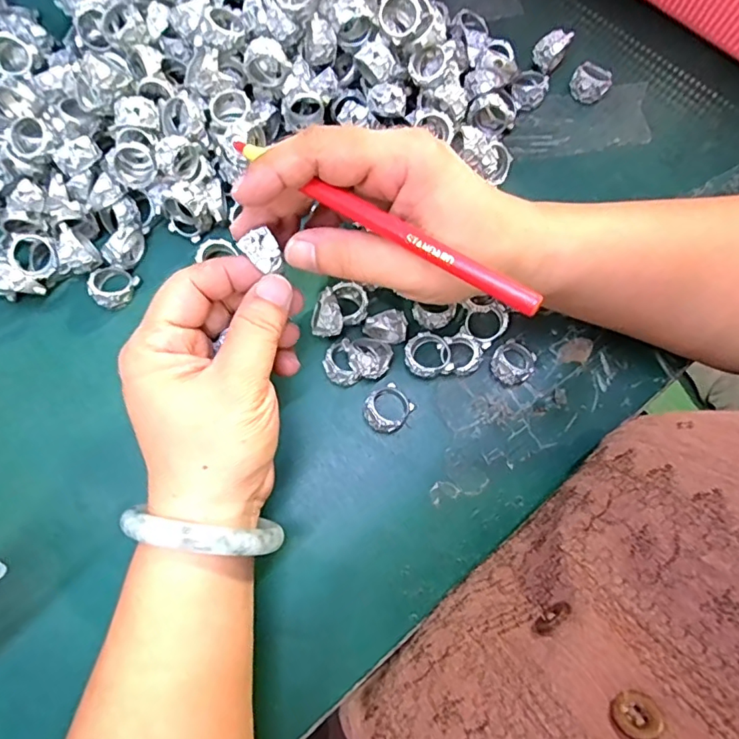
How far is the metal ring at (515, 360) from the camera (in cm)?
29.3
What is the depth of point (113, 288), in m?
0.294
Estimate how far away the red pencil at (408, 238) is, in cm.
21.0
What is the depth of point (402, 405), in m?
0.279
